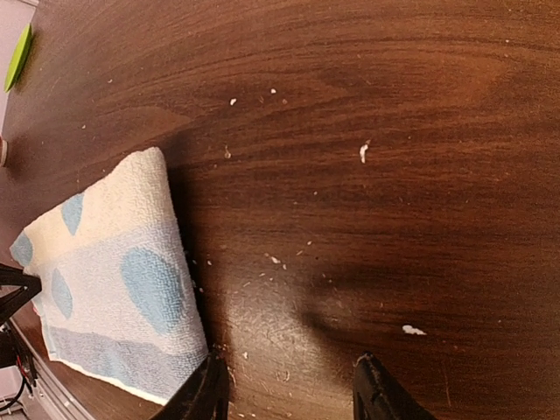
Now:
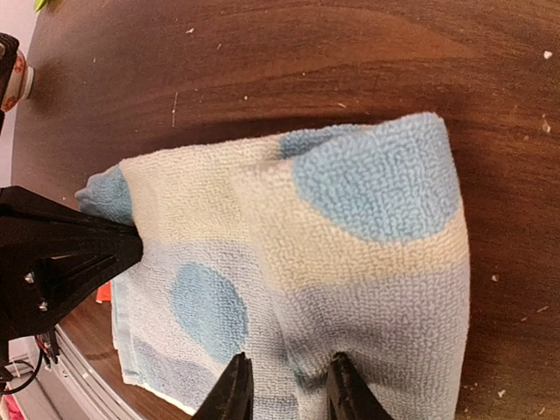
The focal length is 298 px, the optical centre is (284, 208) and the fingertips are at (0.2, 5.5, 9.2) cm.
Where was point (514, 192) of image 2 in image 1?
[210, 203]
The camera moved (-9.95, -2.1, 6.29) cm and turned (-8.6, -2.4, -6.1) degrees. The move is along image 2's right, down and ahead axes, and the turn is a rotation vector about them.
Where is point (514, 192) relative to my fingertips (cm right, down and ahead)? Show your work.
Match in image 1: (210, 203)
Lens distortion: too large to triangulate
Depth: about 7.3 cm
Right of the camera: about 7.2 cm
Down from the camera: about -0.5 cm
Offset = (right, down, depth) - fingertips = (7.2, -0.5, 7.3) - (0.2, 5.5, 9.2) = (7.0, -6.0, -1.9) cm
Would closing now pinch that exact spot? no
